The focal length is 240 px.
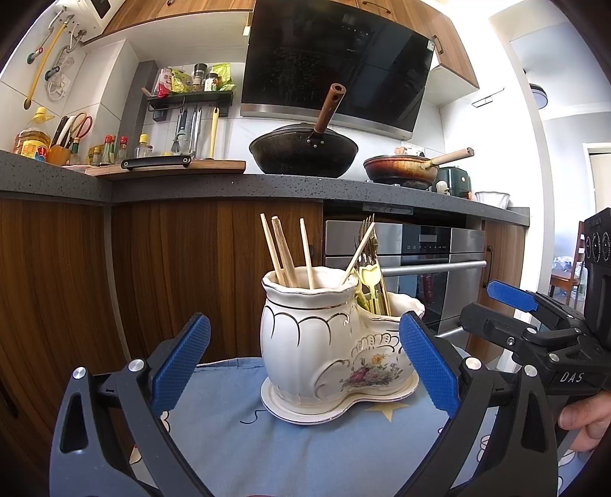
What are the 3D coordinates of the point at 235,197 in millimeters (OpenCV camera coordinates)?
(-125, -99, 414)

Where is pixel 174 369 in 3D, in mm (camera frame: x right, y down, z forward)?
(-49, 45, 72)

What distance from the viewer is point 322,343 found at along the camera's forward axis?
6.70 inches

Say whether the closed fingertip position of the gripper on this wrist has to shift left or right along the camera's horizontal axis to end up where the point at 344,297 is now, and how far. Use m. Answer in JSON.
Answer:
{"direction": "right", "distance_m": 0.033}

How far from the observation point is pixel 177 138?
32.48 inches

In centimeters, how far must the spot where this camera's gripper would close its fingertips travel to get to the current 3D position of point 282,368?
8.1

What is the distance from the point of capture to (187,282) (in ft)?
1.425

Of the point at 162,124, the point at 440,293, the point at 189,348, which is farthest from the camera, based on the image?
the point at 162,124

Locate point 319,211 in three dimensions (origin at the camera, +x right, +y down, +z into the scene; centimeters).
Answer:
(3.6, -8.1, 48.4)

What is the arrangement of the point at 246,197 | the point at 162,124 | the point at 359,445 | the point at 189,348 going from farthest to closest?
the point at 162,124 → the point at 246,197 → the point at 359,445 → the point at 189,348

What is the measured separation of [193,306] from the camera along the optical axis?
0.442m

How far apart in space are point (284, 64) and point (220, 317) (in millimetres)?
986

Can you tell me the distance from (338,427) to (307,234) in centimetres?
36.5

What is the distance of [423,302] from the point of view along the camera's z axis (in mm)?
590

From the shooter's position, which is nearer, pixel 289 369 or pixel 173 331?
pixel 289 369

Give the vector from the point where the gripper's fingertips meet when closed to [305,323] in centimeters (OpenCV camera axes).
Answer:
(0.3, 2.0, 4.2)

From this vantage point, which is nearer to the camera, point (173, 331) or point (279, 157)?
point (173, 331)

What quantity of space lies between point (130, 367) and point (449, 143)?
1.655 metres

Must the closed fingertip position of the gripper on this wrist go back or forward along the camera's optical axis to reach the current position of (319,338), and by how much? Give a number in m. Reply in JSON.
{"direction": "forward", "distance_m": 0.040}

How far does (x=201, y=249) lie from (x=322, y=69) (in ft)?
3.018

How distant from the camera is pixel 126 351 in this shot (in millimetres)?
401

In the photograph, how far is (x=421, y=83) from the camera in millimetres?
869

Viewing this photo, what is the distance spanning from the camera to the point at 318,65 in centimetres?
79.0

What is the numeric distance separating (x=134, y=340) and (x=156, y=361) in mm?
509

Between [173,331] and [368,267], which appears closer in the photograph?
[368,267]

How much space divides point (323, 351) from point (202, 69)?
1160 millimetres

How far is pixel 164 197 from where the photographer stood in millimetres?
380
